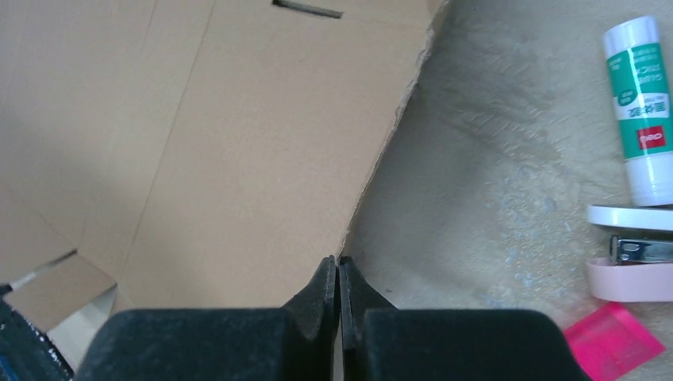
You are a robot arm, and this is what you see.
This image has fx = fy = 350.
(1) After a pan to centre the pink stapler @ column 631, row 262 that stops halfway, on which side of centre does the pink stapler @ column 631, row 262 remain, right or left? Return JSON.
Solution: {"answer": "right"}
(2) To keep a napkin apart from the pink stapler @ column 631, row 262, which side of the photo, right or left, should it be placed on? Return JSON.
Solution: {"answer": "left"}
